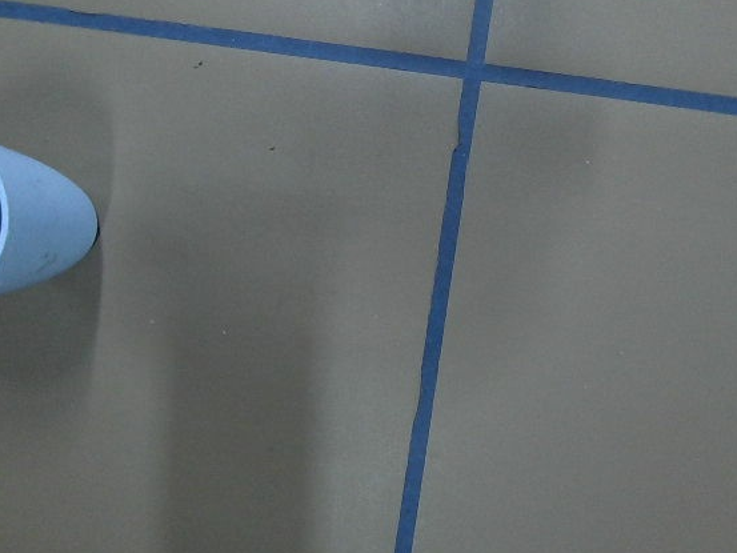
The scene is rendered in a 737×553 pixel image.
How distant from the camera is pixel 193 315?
368 mm

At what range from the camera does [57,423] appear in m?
0.375

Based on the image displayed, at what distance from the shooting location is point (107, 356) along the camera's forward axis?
37.1 centimetres

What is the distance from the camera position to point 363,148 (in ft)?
1.173

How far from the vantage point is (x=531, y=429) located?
36.3cm

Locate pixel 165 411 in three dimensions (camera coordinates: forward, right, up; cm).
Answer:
(37.2, -12.0, -8.0)

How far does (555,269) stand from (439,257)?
2.67 inches

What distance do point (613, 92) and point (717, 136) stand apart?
6.5 centimetres

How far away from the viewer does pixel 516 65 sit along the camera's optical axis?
0.351 meters

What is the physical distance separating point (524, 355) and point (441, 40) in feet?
0.621

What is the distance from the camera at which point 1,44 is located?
0.363 m

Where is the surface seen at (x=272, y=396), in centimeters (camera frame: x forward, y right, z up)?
(36.9, -5.7, -7.1)

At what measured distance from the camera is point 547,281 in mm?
358

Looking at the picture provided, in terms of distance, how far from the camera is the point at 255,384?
1.209 feet

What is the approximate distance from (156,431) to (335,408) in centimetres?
10.8

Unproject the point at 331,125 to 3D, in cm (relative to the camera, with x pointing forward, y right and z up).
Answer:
(35.8, -2.2, 8.8)

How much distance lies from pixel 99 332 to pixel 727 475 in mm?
380

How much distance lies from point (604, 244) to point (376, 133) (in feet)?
0.484
